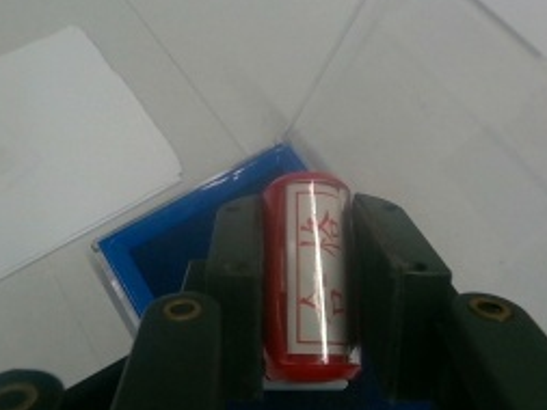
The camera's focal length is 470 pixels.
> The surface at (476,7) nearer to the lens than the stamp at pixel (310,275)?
no
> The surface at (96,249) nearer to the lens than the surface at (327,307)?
no
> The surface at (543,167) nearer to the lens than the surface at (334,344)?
no
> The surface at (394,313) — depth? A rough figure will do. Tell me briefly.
Looking through the camera, the surface at (394,313) is about 74 millimeters away.
